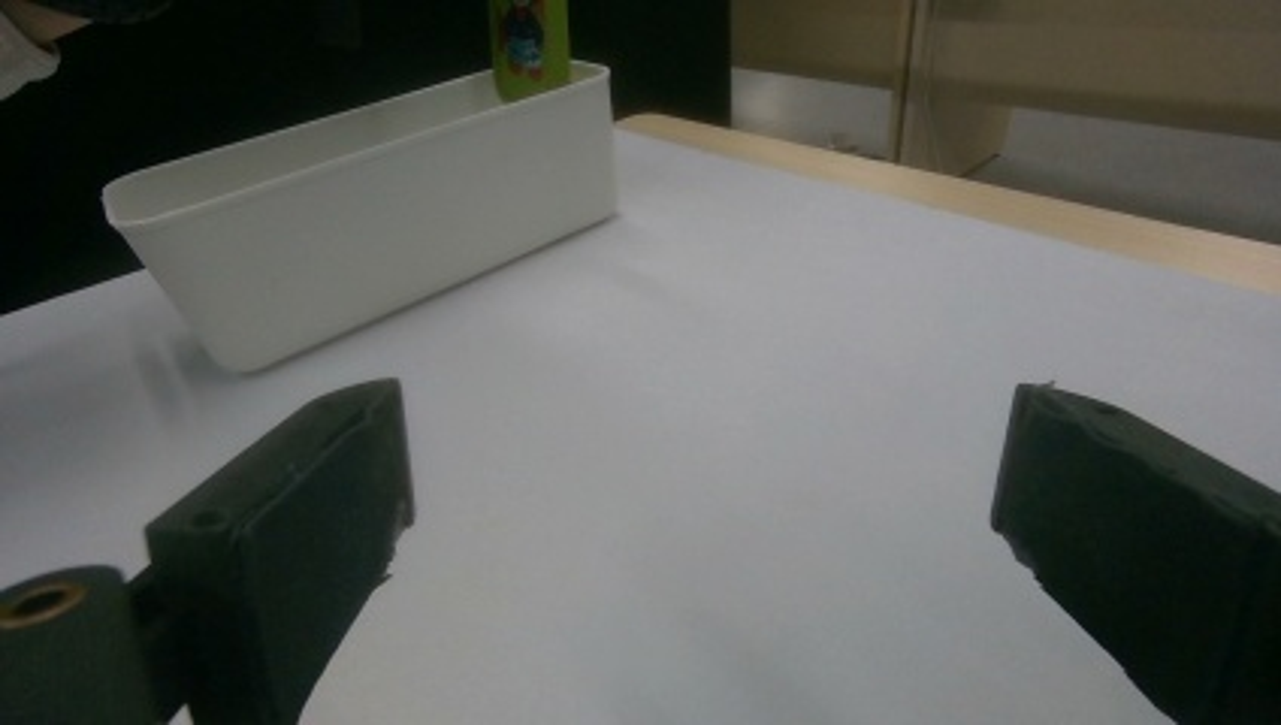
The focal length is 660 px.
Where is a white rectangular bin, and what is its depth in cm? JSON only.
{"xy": [303, 228], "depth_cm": 32.6}
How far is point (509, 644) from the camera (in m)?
0.207
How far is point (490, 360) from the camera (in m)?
0.332
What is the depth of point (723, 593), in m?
0.213
